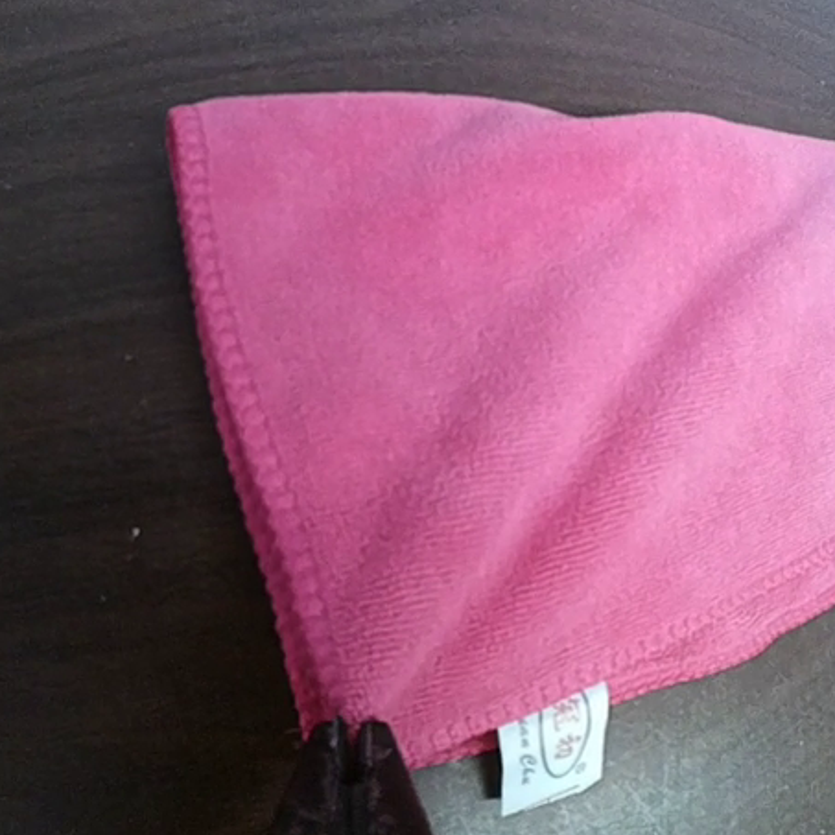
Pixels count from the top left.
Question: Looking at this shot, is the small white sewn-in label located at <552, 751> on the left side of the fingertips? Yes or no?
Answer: No.

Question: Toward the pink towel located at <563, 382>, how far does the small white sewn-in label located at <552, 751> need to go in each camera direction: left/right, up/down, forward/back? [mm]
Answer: 3 millimeters right, 74 millimeters up, 13 millimeters forward.

